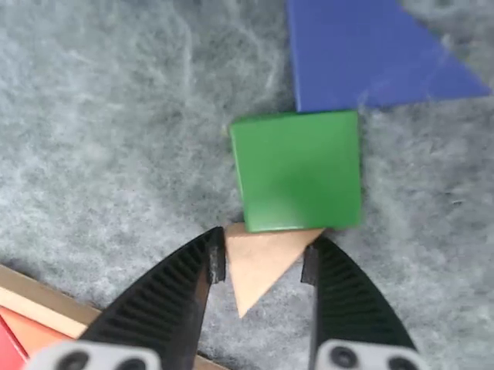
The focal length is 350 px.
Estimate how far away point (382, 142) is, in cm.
10.2
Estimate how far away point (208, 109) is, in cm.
10.4
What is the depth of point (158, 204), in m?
0.121
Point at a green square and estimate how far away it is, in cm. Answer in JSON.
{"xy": [297, 170], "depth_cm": 10.2}
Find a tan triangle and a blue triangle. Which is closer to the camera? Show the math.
Tan triangle: at (258, 266), depth ~ 11.7 cm
Blue triangle: at (363, 50), depth ~ 9.0 cm
Compare the depths: 9.0 < 11.7
Closer to the camera: blue triangle
